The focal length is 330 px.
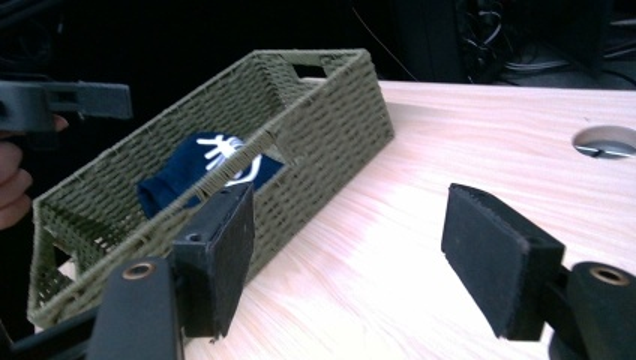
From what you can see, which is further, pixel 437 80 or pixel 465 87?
pixel 437 80

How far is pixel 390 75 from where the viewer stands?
5.228 ft

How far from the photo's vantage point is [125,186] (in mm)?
469

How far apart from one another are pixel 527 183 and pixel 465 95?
0.597 feet

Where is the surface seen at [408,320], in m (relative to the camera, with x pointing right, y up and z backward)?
(0.070, -0.107, -0.248)

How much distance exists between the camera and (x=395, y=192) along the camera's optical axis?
0.353 m

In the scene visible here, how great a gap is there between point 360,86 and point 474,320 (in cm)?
25.6

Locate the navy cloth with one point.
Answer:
(203,168)

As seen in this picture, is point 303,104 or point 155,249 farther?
point 303,104

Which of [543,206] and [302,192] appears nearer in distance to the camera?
[543,206]

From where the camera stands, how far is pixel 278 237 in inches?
13.60

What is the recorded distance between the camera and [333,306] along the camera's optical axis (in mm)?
281

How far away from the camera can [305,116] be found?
0.331 meters

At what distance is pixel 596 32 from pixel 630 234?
1.291 meters

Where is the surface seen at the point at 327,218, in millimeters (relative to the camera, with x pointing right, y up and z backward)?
(11, -43, -364)

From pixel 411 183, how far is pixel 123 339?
0.333 metres

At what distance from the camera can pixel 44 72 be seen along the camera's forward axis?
890 millimetres

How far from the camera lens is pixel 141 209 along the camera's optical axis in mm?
493
